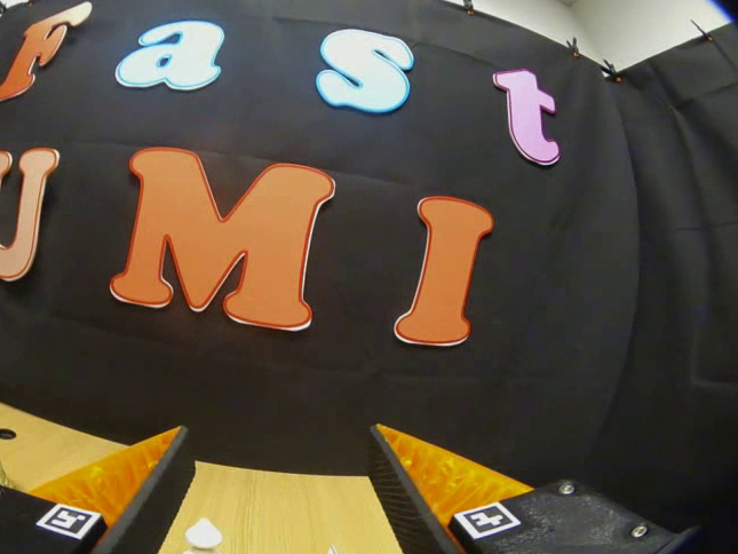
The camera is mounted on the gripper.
Input: Quick one: depth of the spot at (152, 501)?
a. 15.9 cm
b. 7.7 cm
c. 69.0 cm
d. 33.2 cm
Output: b.
Input: What's the depth of the spot at (355, 402) in this frame?
a. 14.7 cm
b. 63.9 cm
c. 39.2 cm
d. 24.0 cm
Output: b.
Input: What's nearer the camera in this picture, the spot at (522, 235) or the spot at (316, 213)?
a. the spot at (316, 213)
b. the spot at (522, 235)
Output: a.
Input: Find the distance between the spot at (133, 323) and the camera.
a. 53.0 cm
b. 102.8 cm
c. 199.4 cm
d. 386.8 cm
Output: a.
Input: Find the depth of the spot at (166, 260).
a. 116.0 cm
b. 53.1 cm
Output: b.
Input: Find the distance between the spot at (94, 253) and the camera.
a. 32.3 cm
b. 20.9 cm
c. 50.0 cm
Output: c.
